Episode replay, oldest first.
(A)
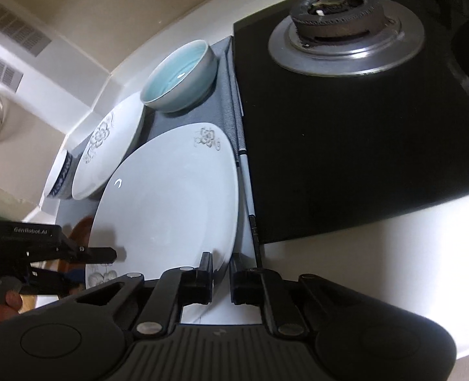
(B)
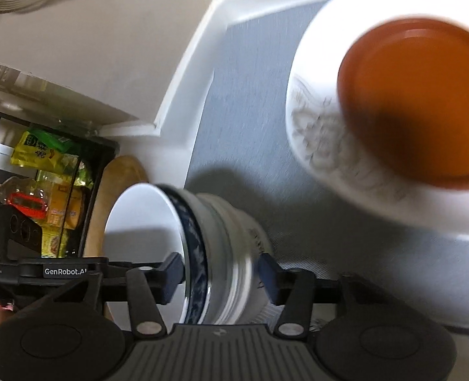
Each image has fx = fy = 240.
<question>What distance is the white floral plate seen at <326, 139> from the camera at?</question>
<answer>about 0.153 meters</answer>
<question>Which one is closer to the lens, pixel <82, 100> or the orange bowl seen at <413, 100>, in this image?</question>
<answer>the orange bowl seen at <413, 100></answer>
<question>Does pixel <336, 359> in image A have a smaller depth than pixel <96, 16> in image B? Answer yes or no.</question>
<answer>yes</answer>
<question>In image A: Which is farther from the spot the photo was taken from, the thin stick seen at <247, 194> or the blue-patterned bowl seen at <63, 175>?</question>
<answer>the blue-patterned bowl</answer>
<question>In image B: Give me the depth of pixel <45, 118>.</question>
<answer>about 0.405 meters</answer>
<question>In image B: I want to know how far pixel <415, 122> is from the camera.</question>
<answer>about 0.126 meters</answer>
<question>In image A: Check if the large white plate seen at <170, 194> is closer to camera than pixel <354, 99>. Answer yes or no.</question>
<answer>no</answer>
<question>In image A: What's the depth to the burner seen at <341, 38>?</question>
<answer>about 0.199 meters</answer>
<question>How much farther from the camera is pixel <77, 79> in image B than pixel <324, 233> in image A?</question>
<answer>0.042 meters</answer>
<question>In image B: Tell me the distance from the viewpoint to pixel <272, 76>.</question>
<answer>about 0.234 meters</answer>
